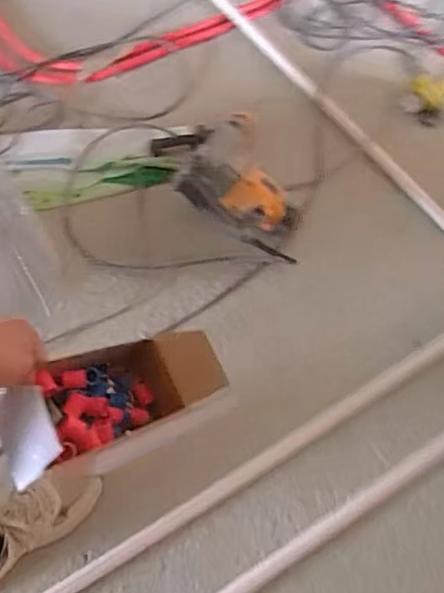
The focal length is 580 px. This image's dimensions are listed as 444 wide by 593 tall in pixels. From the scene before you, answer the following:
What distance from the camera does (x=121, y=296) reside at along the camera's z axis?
44.73 inches

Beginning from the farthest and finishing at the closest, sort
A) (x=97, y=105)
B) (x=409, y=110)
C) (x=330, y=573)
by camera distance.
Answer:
(x=97, y=105)
(x=409, y=110)
(x=330, y=573)

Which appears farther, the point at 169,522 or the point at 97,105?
the point at 97,105

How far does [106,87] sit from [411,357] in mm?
988

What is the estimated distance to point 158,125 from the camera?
4.393 ft

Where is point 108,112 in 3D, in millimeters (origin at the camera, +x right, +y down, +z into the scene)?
(-277, -451, 1385)

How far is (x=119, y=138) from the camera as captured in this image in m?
1.321

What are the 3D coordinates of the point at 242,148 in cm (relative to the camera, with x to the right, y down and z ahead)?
(4.2, -30.3, 115.8)

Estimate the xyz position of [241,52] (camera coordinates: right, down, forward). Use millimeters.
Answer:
(50, -621, 1424)

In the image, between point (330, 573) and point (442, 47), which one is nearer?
point (330, 573)

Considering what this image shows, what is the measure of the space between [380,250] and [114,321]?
535mm

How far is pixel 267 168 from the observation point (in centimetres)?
120.4

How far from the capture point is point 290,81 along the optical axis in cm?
131.1

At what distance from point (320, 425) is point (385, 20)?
1.024 meters

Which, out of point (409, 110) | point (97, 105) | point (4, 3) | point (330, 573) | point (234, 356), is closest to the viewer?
point (330, 573)

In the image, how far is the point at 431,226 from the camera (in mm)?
1129

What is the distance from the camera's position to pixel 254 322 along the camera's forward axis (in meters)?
1.099

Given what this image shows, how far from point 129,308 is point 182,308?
0.102m

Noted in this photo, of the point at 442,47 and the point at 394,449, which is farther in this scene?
the point at 442,47

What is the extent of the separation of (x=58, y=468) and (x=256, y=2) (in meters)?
1.405

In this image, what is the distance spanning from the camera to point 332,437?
3.174 feet

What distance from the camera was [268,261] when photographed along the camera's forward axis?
1144 mm

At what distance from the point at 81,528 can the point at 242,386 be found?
345 mm
